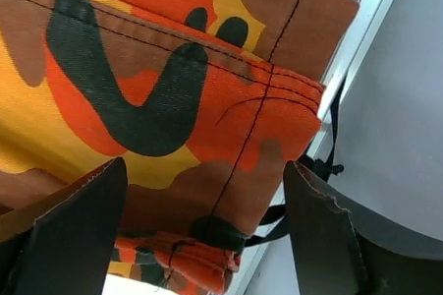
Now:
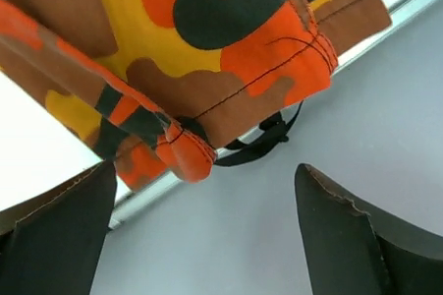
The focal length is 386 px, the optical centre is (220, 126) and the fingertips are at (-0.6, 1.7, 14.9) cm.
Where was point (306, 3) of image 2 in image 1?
[237, 50]
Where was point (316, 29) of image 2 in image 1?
[267, 71]
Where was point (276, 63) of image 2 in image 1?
[245, 132]
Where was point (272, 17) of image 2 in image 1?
[203, 93]
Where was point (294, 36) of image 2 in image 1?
[239, 100]
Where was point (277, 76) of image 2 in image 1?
[256, 142]
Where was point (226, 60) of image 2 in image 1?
[197, 151]
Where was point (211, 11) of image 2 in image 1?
[143, 122]
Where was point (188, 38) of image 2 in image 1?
[148, 152]
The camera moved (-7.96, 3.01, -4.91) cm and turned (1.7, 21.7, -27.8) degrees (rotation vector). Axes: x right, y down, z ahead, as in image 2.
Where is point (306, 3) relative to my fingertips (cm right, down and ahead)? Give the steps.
Match in image 1: (237, 50)
Lens distortion: small
Corrected for the turn = (237, 50) rotated by (-1.7, -21.7, 27.8) degrees = (125, 40)
Shift in x = 125 - 306 = -181 px
Pixels from centre = 125 - 220 = -95 px
Depth = (focal length * move right - pixels from centre * move ahead) / shift = (386 * (-7.96) - (-95) * (-4.91)) / (-181) = (-3072.56 - 466.45) / (-181) = -3539.01 / (-181) = 19.6 cm
Right of the camera = (x - centre x) * depth / focal length = (306 - 220) * 19.6 / 386 = 4.4 cm
Down from the camera = (y - centre y) * depth / focal length = (3 - 126) * 19.6 / 386 = -6.2 cm
Offset = (right, down, depth) - fingertips = (4.4, -6.2, 19.6) - (-0.6, 1.7, 14.9) = (5.0, -7.9, 4.7) cm
Is that point where the fingertips would close? no
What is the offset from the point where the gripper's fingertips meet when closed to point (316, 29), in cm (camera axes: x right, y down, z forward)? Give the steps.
Match in image 1: (267, 71)
Lens distortion: small
Corrected for the turn = (267, 71) rotated by (-1.7, -21.7, 27.8) degrees = (142, 75)
Shift in x = 142 - 316 = -174 px
Pixels from centre = 142 - 220 = -78 px
Depth = (focal length * move right - pixels from centre * move ahead) / shift = (386 * (-7.96) - (-78) * (-4.91)) / (-174) = (-3072.56 - 382.98) / (-174) = -3455.54 / (-174) = 19.9 cm
Right of the camera = (x - centre x) * depth / focal length = (316 - 220) * 19.9 / 386 = 4.9 cm
Down from the camera = (y - centre y) * depth / focal length = (29 - 126) * 19.9 / 386 = -5.0 cm
Offset = (right, down, depth) - fingertips = (4.9, -5.0, 19.9) - (-0.6, 1.7, 14.9) = (5.5, -6.7, 5.0) cm
Is that point where the fingertips would close? no
